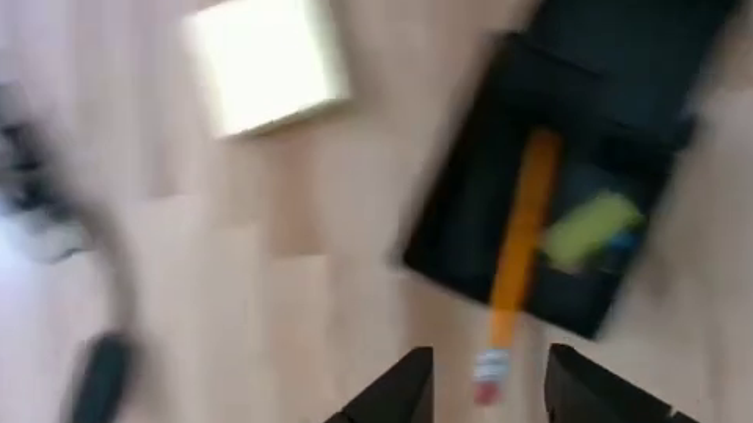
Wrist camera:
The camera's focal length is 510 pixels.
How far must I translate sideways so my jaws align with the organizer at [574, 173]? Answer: Estimate: 5.9 cm right.
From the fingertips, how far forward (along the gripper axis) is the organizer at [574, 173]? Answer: 19.6 cm forward.
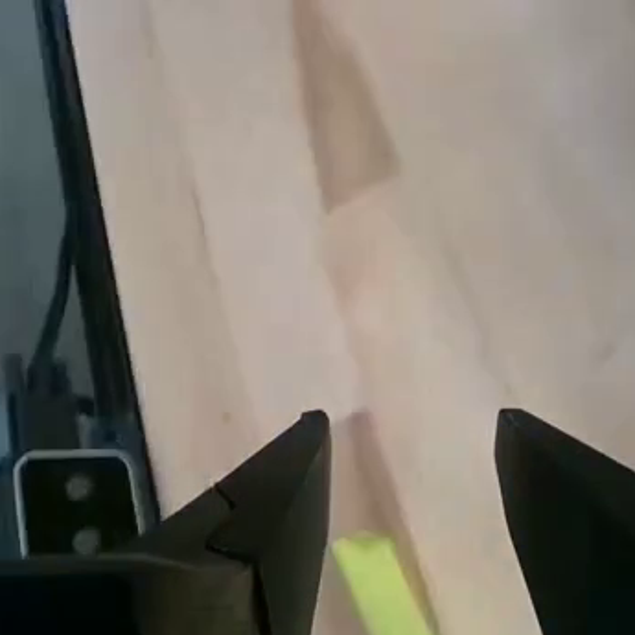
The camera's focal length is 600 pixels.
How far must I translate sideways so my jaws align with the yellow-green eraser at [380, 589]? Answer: Estimate: 0.6 cm left.
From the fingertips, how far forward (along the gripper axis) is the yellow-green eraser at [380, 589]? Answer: 4.1 cm forward.
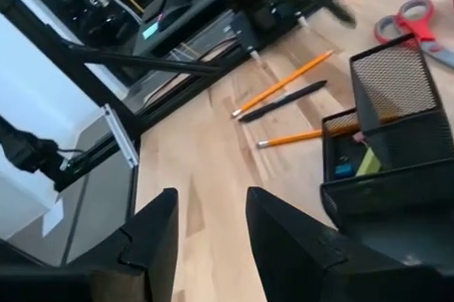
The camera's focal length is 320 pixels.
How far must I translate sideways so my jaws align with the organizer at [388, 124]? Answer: Estimate: 13.6 cm right.
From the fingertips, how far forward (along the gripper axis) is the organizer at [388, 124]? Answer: 12.8 cm forward.
